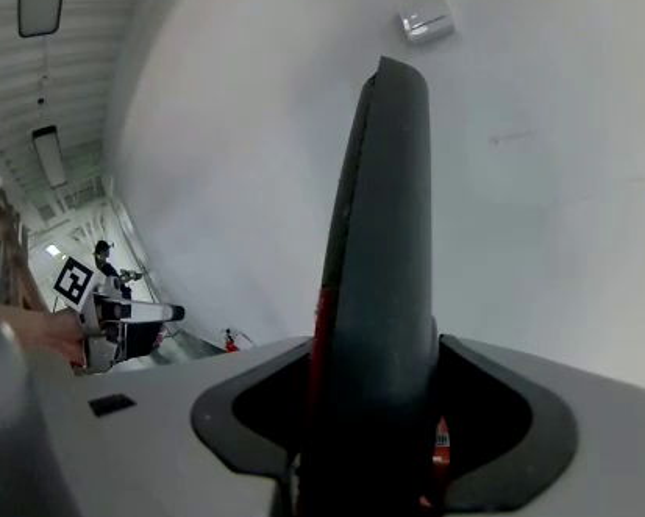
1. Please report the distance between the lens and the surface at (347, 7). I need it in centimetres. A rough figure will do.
35
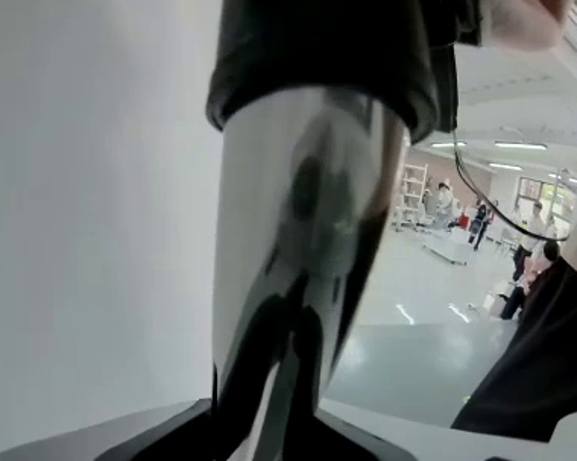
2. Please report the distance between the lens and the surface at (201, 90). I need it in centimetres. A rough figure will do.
48
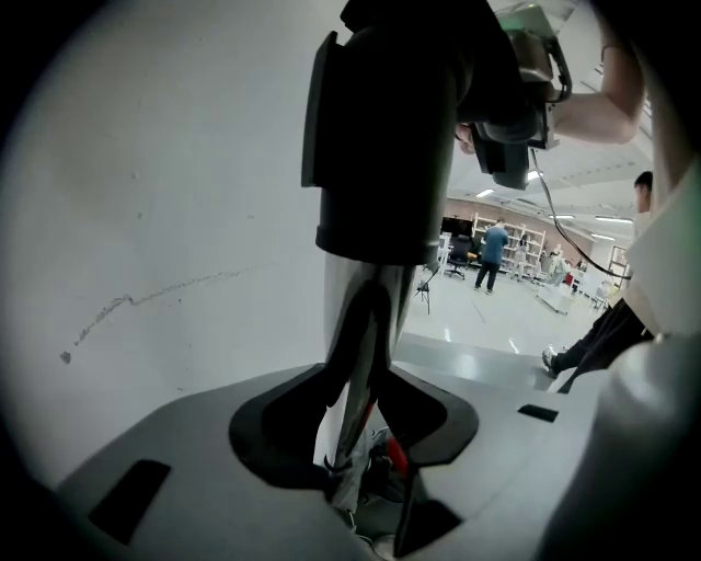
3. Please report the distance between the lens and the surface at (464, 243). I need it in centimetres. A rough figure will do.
385
